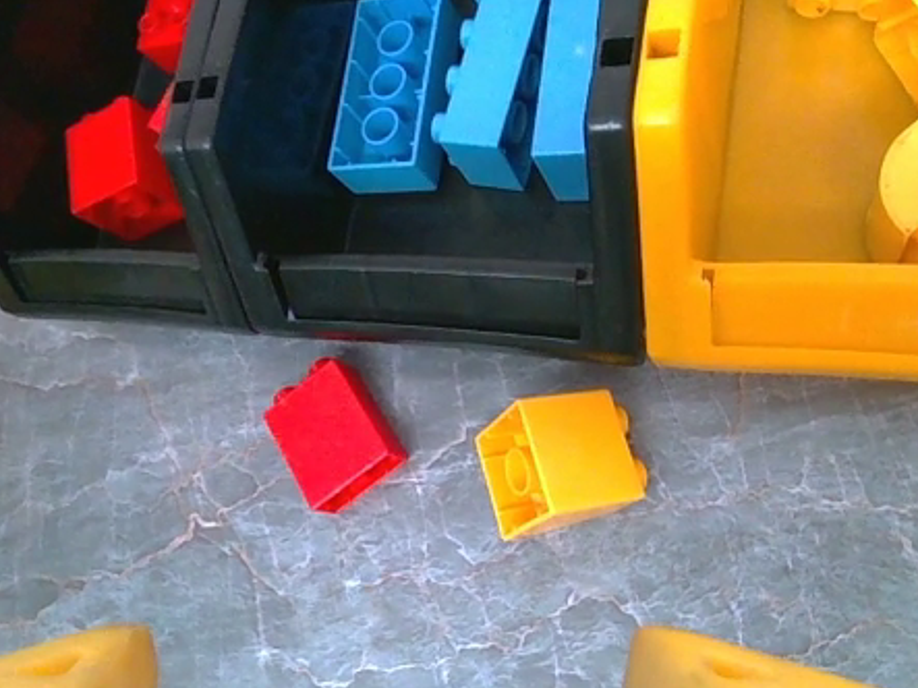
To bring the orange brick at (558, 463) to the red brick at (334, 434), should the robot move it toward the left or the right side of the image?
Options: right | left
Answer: left
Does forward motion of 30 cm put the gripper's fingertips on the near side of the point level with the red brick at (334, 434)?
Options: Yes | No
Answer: No
